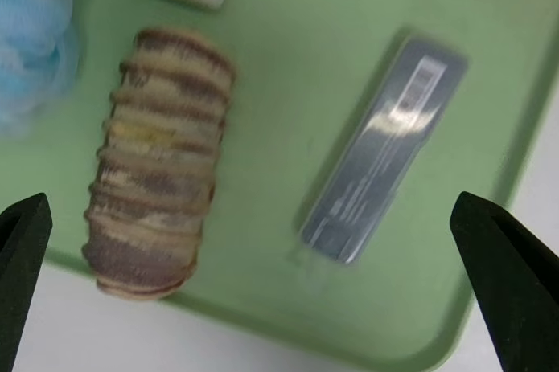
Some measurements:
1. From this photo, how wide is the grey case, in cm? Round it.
3
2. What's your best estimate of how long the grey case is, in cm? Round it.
13
